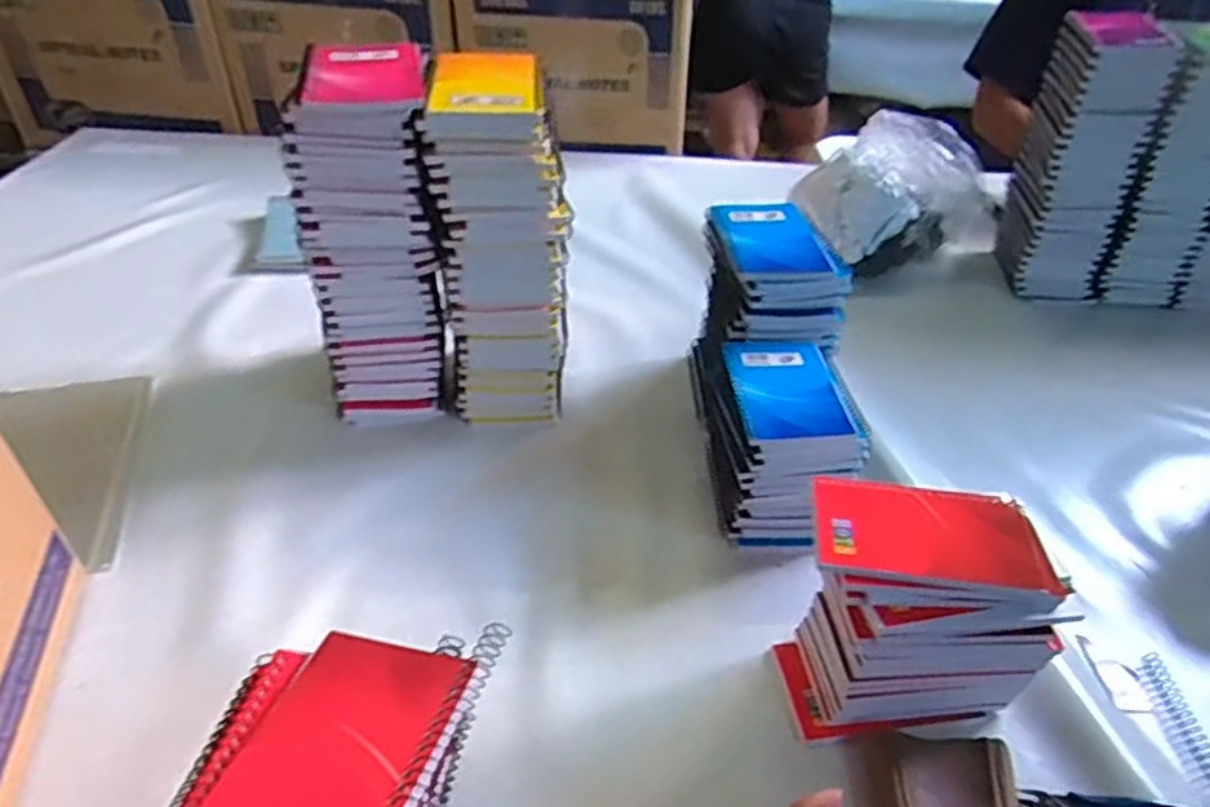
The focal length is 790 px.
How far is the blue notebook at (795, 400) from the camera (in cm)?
62.5
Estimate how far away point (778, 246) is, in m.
0.69
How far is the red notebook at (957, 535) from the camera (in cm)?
48.5
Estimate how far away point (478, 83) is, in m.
0.60
